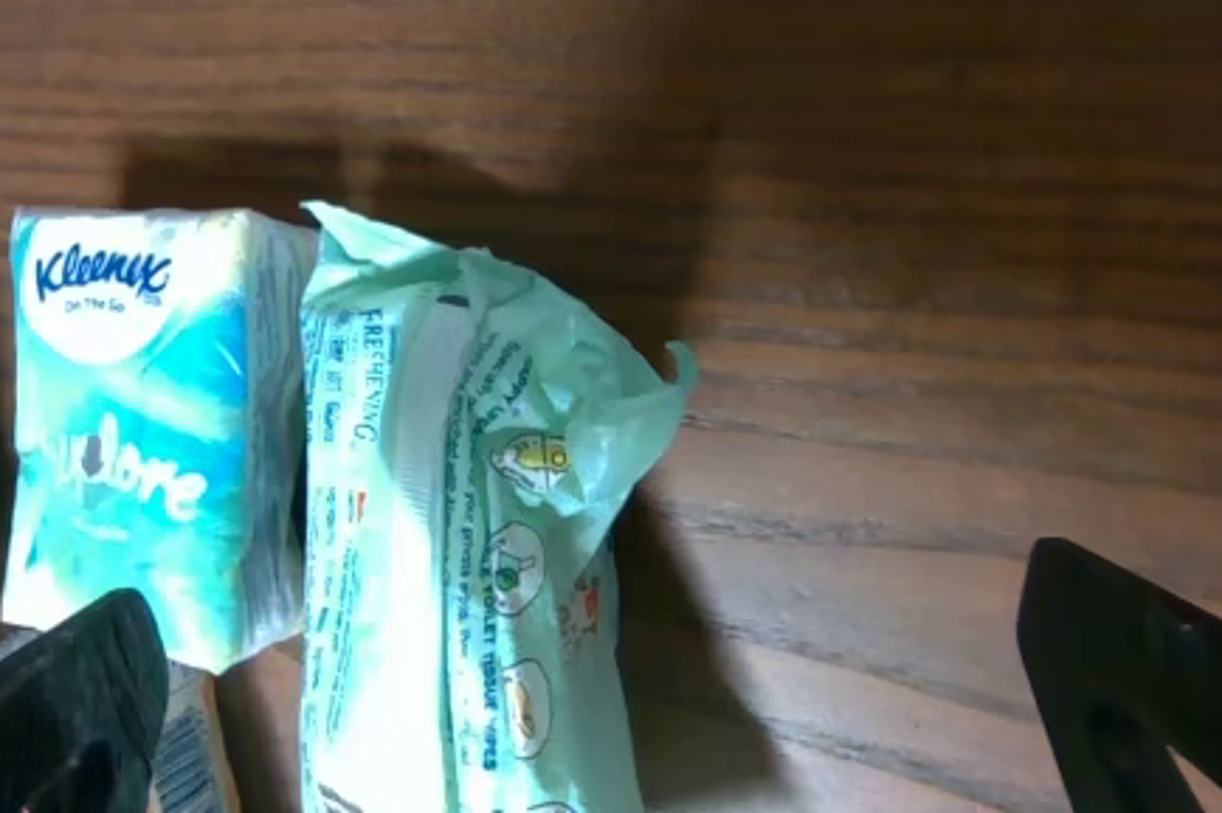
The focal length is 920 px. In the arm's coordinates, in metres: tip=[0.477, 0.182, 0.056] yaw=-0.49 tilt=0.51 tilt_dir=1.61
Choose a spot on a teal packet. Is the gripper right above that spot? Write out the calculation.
Teal packet: pixel (494, 412)
Spot straight below the gripper: (665, 519)
Gap right in the picture ≈ -0.016 m
Gap up in the picture ≈ 0.022 m
Picture right, in the arm's axes = (cos(yaw), sin(yaw)) = (cos(-0.49), sin(-0.49)) = (0.882, -0.471)
Picture up, in the arm's axes = (-sin(yaw), cos(yaw)) = (0.471, 0.882)
Move = gap right * picture right + gap up * picture up = -0.016 * (0.882, -0.471) + 0.022 * (0.471, 0.882) = (-0.004, 0.027) m
Goal = tip + move = (0.477, 0.182) + (-0.004, 0.027) = (0.473, 0.209) m
Distance to move = sqrt((-0.004)^2 + 0.027^2) = 0.027 m
Lined up (within 0.02 m)? 0.027 >= 0.02, so no
